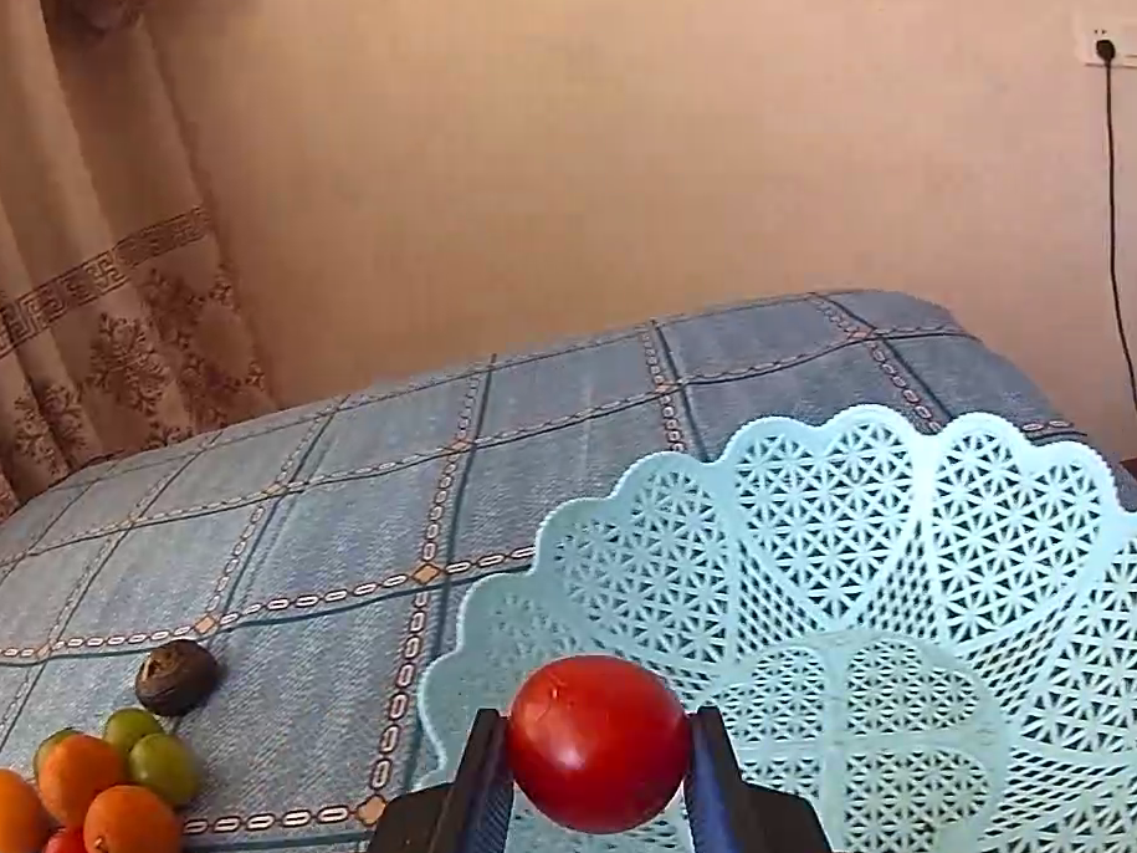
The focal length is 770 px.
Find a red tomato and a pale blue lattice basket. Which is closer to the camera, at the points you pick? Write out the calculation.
Red tomato: pixel (594, 728), depth ~ 10.9 cm
Pale blue lattice basket: pixel (940, 638), depth ~ 23.5 cm
Depths: 10.9 < 23.5
Closer: red tomato
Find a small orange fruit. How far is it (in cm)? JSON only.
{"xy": [132, 829], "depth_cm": 21.7}
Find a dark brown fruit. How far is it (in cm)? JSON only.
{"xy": [180, 672], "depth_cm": 30.1}
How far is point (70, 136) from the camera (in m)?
0.652
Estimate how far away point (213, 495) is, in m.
0.473
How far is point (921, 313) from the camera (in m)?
0.457
